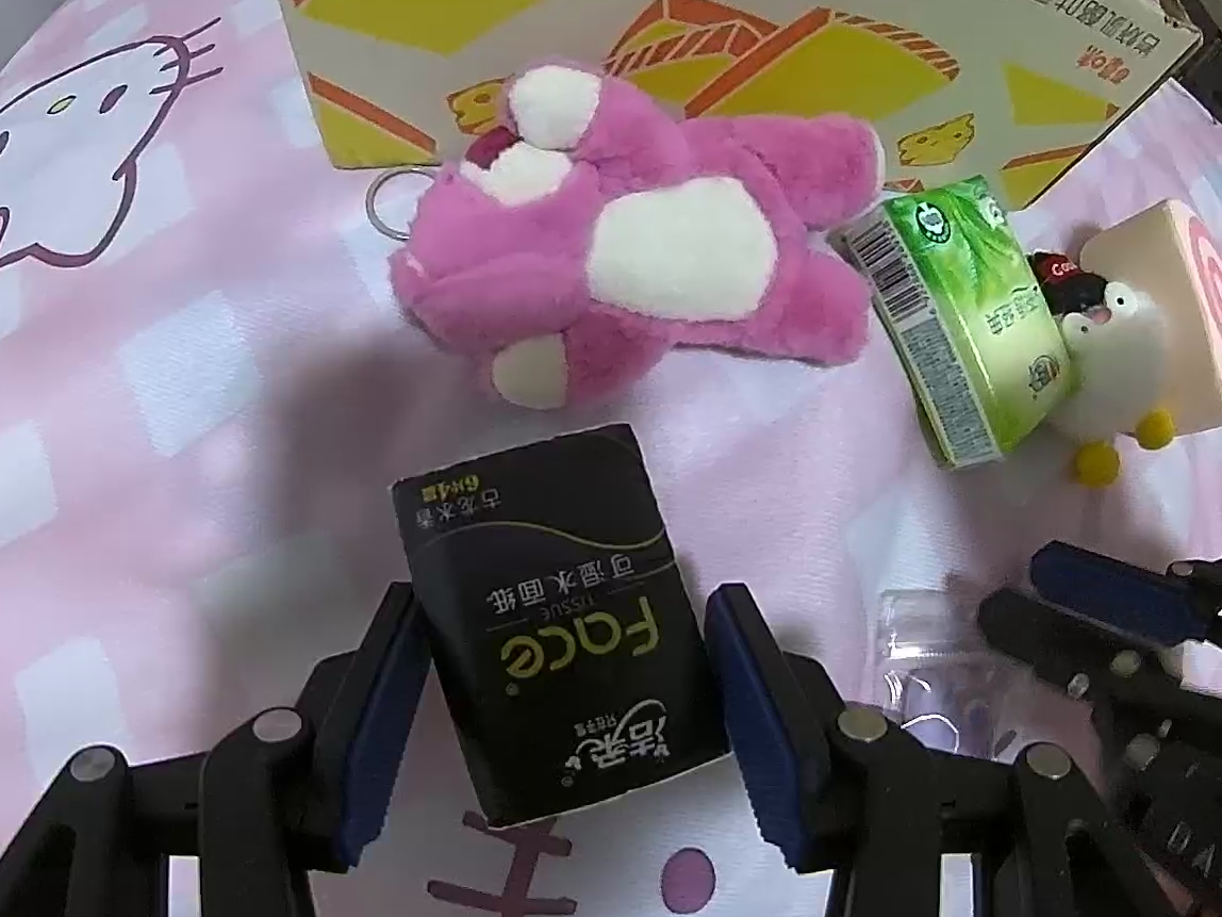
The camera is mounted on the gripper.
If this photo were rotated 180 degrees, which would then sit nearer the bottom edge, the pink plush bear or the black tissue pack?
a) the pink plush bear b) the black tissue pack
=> a
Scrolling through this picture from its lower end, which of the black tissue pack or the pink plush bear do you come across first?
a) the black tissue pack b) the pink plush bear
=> a
